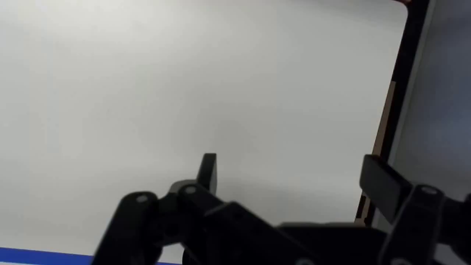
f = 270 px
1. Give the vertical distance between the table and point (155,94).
0 mm.
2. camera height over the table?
425 mm.
